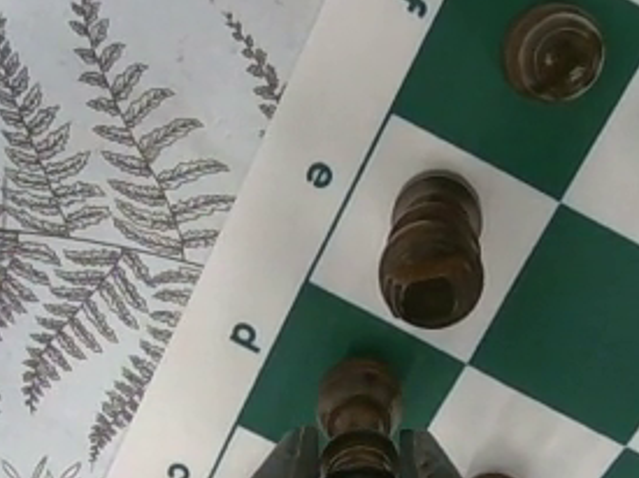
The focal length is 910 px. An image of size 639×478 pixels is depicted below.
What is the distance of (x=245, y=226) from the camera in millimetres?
186

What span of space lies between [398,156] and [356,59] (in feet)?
0.065

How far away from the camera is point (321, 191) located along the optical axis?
0.596 ft

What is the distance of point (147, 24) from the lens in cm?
18.1

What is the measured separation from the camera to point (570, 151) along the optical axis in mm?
172

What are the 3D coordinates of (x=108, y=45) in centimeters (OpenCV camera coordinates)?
(-4.1, -3.7, 18.3)

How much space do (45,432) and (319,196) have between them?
0.085 meters

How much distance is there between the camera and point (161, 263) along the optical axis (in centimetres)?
19.2

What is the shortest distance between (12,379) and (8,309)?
0.016 m

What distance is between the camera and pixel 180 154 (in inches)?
7.31

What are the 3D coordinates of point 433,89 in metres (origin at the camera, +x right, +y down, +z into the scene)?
(0.021, -0.028, 0.174)

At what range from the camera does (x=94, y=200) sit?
191mm

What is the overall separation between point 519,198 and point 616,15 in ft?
0.121

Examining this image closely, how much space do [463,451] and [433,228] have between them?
2.74 inches

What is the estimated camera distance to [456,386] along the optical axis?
186 mm

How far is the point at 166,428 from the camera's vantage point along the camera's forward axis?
0.200 m

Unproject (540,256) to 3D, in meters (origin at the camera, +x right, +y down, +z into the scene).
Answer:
(0.043, 0.004, 0.177)
